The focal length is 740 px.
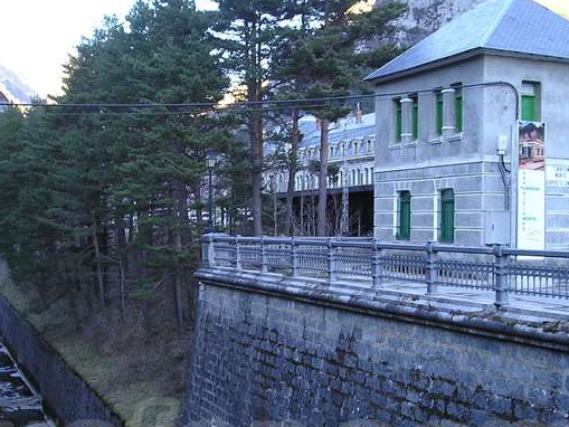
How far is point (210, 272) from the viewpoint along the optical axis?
56.2ft

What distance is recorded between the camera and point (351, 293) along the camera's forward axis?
38.4ft

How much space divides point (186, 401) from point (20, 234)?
2298 centimetres

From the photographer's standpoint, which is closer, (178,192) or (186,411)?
(186,411)

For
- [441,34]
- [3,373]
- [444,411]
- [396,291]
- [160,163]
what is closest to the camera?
[444,411]

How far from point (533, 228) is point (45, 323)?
1132 inches

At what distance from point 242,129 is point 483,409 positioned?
20.5m

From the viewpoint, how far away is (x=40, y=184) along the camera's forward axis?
3698 centimetres

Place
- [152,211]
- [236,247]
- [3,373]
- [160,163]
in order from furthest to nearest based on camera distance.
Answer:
[3,373] → [152,211] → [160,163] → [236,247]

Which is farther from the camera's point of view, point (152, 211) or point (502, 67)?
point (152, 211)

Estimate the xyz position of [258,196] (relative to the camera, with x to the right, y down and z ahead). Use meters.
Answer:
(-0.93, -0.62, 26.53)

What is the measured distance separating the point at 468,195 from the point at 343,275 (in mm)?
5002

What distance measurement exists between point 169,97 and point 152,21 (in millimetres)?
6936

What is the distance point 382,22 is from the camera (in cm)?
2465

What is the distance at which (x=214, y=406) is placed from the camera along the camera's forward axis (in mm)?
15926

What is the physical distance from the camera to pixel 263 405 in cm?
1380

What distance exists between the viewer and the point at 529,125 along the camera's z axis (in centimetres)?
1633

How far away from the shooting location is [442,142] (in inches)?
689

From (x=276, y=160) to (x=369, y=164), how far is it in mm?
25568

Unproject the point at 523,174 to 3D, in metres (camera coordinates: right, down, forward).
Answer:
(5.14, -0.83, 16.02)

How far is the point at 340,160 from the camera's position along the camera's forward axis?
54054mm

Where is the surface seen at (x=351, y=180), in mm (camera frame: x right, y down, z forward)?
(4831, -2379, 53391)

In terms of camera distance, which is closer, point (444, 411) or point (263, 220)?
point (444, 411)
